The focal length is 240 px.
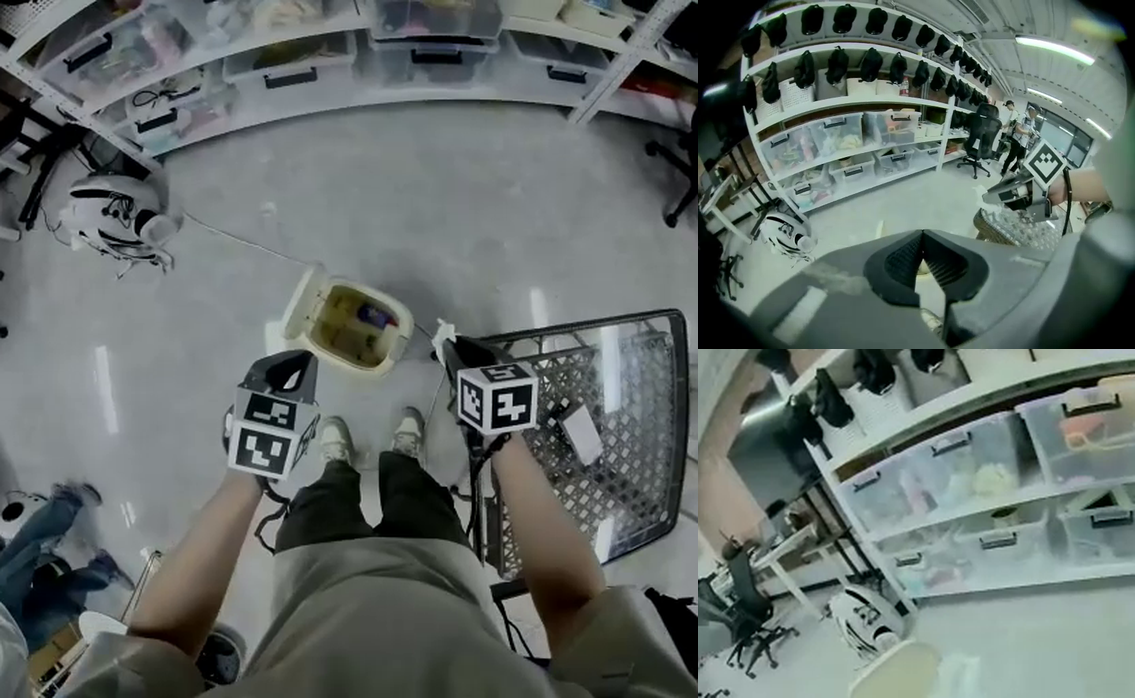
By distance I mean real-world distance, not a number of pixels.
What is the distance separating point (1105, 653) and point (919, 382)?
1.29 metres

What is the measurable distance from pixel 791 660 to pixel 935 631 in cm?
140.6

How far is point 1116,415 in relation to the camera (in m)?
0.56

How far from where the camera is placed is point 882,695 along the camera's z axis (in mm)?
346

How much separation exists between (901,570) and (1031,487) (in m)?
0.85

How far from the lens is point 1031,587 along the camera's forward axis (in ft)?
3.99

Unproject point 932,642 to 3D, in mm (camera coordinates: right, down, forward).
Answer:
(67, 639, 1207)

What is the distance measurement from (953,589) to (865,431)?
2.973 ft

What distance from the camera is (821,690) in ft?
4.15

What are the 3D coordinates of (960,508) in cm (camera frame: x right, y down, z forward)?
(18.4, -7.0, 106.6)

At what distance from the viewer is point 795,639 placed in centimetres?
213.1

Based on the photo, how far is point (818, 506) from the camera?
81.25 inches

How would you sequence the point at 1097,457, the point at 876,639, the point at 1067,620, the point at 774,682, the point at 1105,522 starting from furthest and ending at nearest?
1. the point at 774,682
2. the point at 876,639
3. the point at 1067,620
4. the point at 1105,522
5. the point at 1097,457

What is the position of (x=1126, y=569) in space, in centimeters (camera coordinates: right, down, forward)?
(89.3, 14.3, 78.7)

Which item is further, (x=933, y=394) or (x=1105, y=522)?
(x=933, y=394)

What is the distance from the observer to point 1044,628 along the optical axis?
3.005ft

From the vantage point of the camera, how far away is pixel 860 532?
1.39 metres

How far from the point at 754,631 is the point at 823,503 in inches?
52.93

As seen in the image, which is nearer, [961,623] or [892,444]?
[961,623]

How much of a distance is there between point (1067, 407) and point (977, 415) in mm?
829

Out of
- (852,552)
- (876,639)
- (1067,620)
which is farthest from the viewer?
(852,552)

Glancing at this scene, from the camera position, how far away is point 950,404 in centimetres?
90.4

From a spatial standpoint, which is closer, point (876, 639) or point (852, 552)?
point (876, 639)
